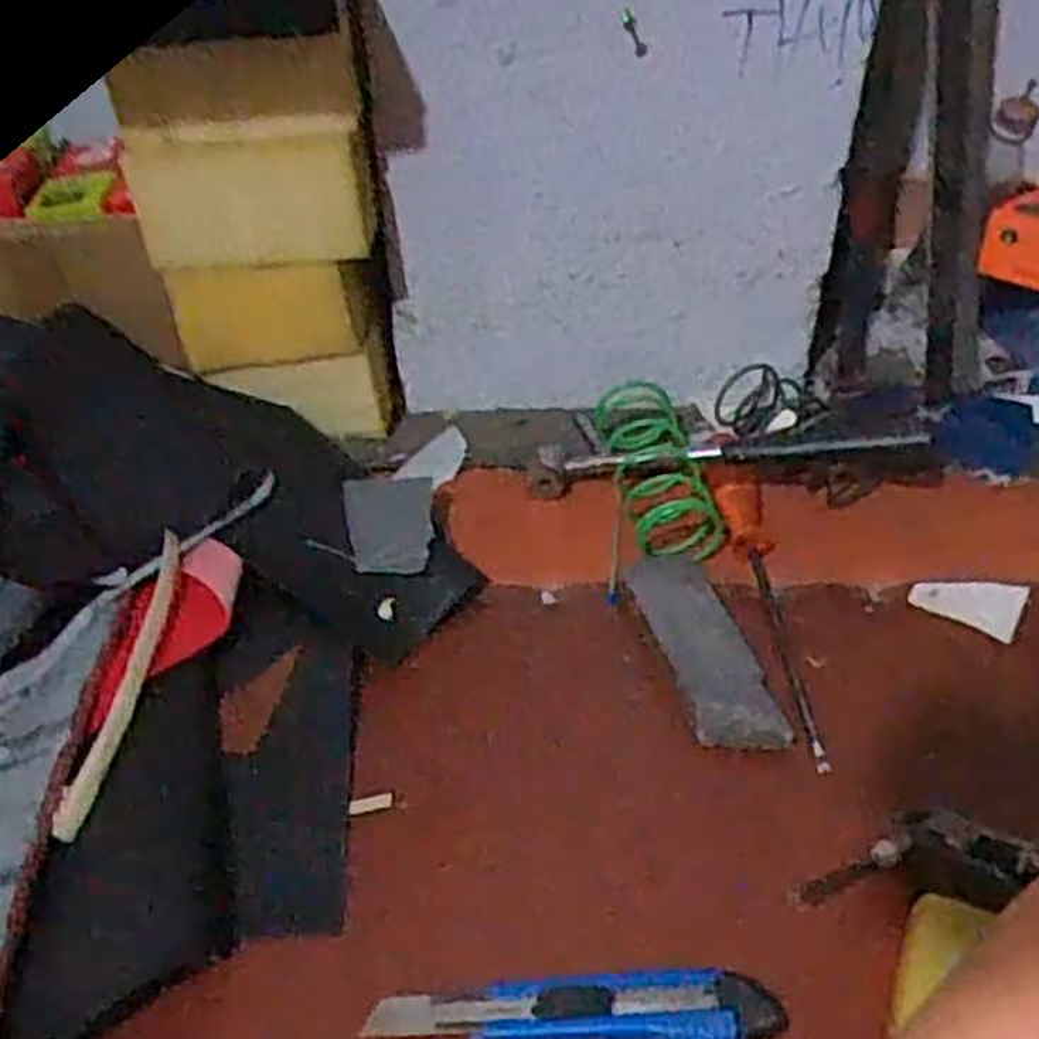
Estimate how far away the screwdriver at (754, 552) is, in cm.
67.1
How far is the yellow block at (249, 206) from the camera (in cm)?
71.0
